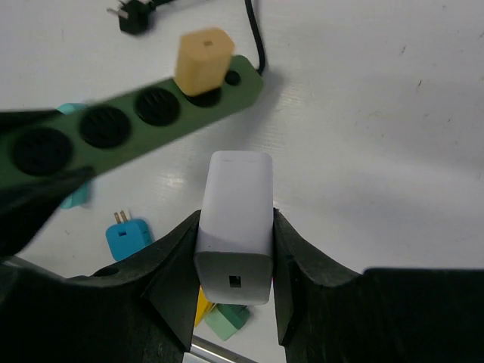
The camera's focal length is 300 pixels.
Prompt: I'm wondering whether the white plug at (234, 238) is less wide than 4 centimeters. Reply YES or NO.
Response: YES.

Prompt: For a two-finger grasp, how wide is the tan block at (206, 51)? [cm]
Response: 4.1 centimeters wide.

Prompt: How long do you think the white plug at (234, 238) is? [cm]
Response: Somewhere around 7.2 centimeters.

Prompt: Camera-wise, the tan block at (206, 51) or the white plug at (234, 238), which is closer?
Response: The white plug is closest.

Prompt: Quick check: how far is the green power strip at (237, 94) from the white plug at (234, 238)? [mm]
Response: I get 191 millimeters.

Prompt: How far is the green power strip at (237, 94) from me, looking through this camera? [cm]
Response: That's 27.6 centimeters.

